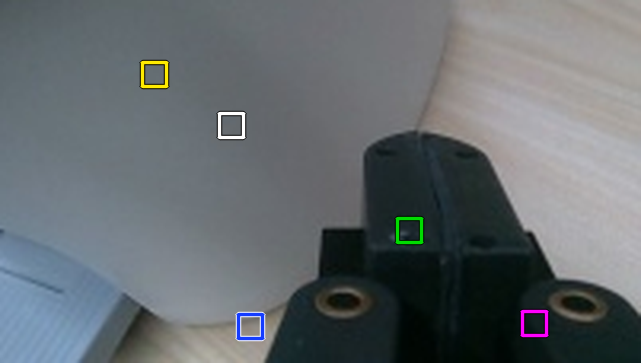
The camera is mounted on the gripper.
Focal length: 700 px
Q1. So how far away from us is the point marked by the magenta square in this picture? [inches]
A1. 2.7

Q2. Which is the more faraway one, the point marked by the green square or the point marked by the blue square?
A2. point marked by the blue square

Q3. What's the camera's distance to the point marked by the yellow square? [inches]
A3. 4.6

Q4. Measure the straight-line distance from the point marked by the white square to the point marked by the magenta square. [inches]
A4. 3.2

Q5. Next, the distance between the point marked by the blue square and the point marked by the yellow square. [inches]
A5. 4.4

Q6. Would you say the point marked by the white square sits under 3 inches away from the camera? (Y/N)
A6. N

